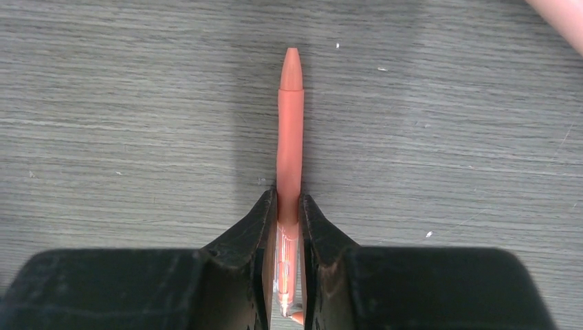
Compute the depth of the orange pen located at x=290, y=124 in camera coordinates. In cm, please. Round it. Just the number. 13
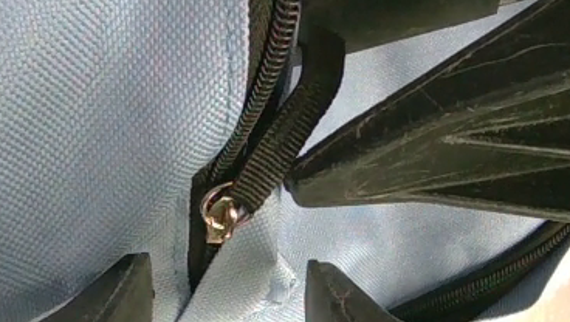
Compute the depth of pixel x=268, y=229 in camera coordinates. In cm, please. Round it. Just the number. 16
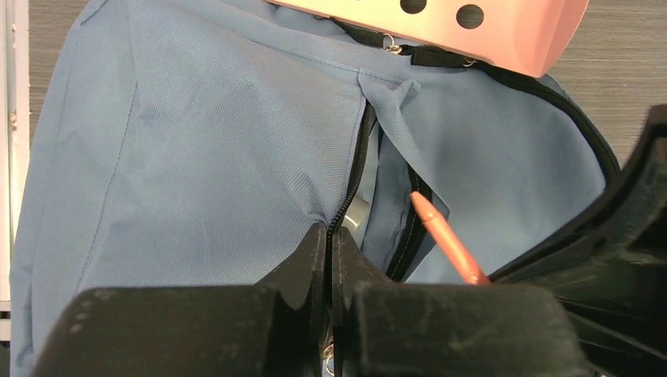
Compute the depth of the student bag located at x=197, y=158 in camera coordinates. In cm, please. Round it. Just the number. 23
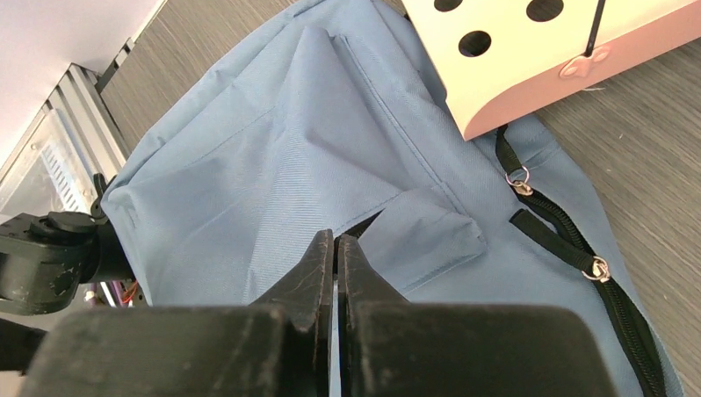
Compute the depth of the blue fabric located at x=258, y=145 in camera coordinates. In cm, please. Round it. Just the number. 29
